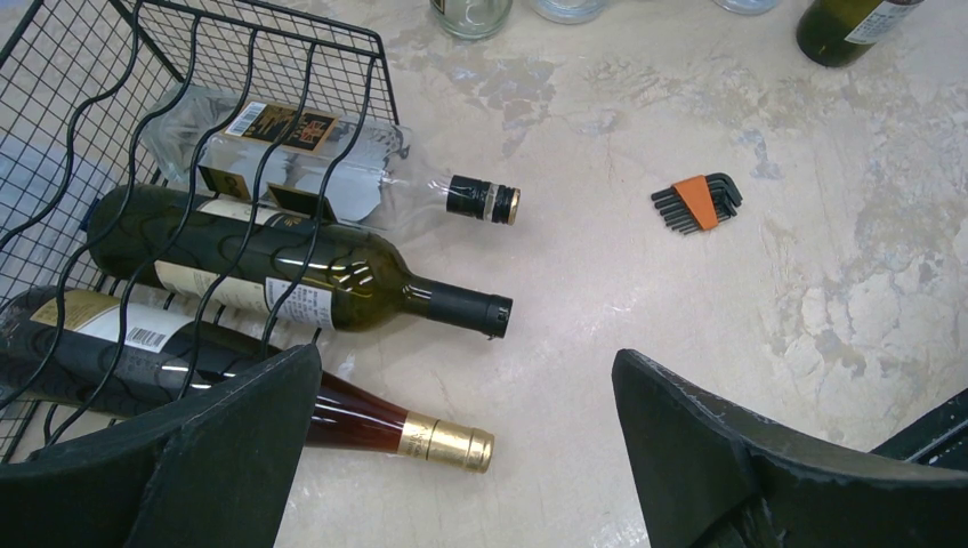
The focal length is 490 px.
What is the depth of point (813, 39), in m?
0.497
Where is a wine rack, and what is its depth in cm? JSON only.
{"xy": [95, 56], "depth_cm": 44.4}
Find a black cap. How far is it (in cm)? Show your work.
Pixel: (468, 308)
Endpoints: (430, 302), (508, 318)
Size in pixels = sqrt((508 - 430)**2 + (318 - 302)**2) = 80 px
Actual size ~ 5.5 cm
Distance = focal length * actual size / size in pixels = 490 * 5.5 / 80 = 33.7 cm
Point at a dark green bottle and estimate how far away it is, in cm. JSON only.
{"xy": [841, 27], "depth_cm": 46.8}
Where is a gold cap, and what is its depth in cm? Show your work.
Pixel: (452, 444)
Endpoints: (403, 432), (490, 454)
Size in pixels = sqrt((490 - 403)**2 + (454 - 432)**2) = 90 px
Actual size ~ 6.0 cm
Distance = focal length * actual size / size in pixels = 490 * 6.0 / 90 = 32.7 cm
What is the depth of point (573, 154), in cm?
45.7
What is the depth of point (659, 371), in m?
0.116
